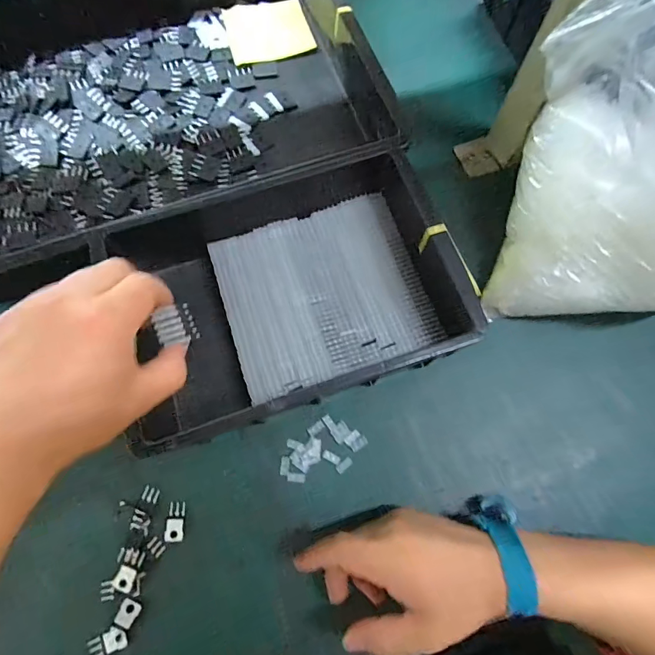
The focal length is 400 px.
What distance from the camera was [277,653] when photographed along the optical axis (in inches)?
12.90

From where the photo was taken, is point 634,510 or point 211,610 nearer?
point 211,610

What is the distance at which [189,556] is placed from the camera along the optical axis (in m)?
0.35

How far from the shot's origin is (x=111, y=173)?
45.3cm

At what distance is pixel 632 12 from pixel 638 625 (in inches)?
15.16

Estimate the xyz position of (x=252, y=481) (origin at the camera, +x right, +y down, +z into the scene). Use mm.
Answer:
(-68, 140, 365)

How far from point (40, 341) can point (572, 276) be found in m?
0.40

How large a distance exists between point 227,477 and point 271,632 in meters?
0.13

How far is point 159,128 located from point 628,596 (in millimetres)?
615

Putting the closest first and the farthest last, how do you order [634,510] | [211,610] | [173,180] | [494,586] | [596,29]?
1. [596,29]
2. [494,586]
3. [211,610]
4. [173,180]
5. [634,510]

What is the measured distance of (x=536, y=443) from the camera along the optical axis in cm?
37.3

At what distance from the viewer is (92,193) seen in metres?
0.44

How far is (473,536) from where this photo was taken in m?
0.30

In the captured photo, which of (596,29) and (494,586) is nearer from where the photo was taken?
(596,29)

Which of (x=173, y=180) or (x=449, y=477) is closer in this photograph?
(x=449, y=477)

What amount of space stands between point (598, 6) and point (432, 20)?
14.30 inches

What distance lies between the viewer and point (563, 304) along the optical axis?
1.229 feet

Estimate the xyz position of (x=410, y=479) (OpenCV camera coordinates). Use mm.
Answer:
(75, 137, 364)

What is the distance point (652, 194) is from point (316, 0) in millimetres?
466

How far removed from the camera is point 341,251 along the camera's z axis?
0.41 meters

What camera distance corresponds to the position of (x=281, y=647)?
1.078 feet

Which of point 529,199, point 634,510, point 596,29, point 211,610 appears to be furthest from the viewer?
point 634,510

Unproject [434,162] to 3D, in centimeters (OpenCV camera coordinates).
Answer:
(12.3, -18.8, 46.0)
